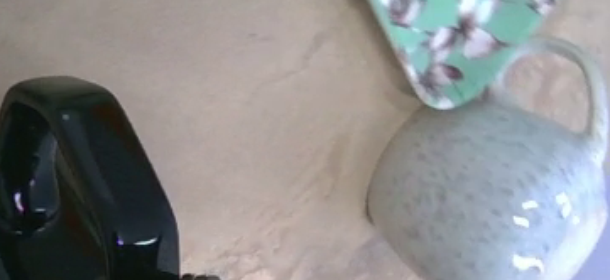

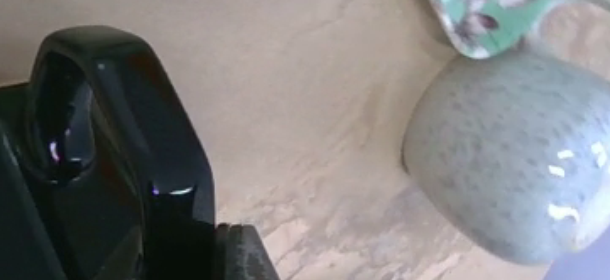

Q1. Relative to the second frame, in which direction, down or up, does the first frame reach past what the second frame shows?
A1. up

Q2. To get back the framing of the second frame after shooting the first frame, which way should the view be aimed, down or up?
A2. down

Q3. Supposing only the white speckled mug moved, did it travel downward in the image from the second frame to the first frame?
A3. yes

